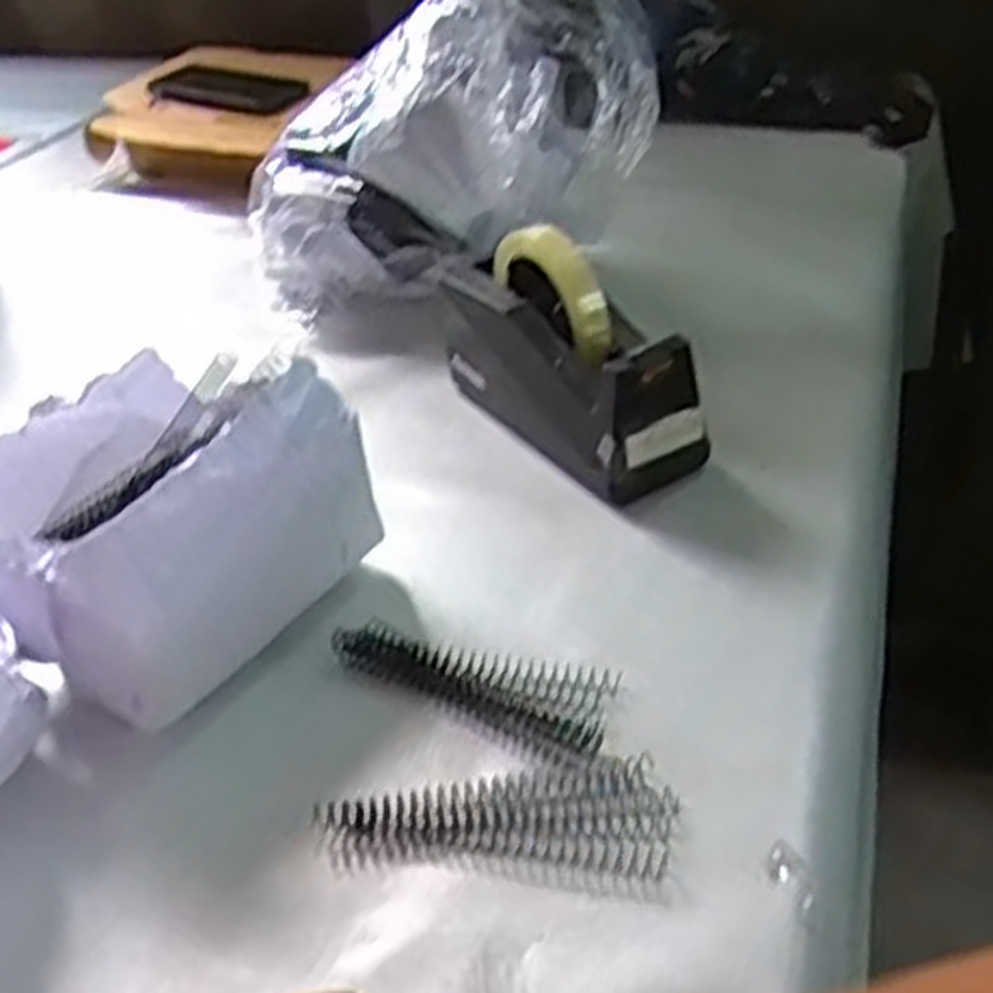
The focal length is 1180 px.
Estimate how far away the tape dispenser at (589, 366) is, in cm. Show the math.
Edge pixels: (457, 264), (694, 472)
Actual size ≈ 19.9 cm
Size in pixels = √((694 − 457)² + (472 − 264)²) = 315 px
Depth = focal length × actual size ÷ size in pixels = 1180 × 19.9 ÷ 315 = 74.5 cm
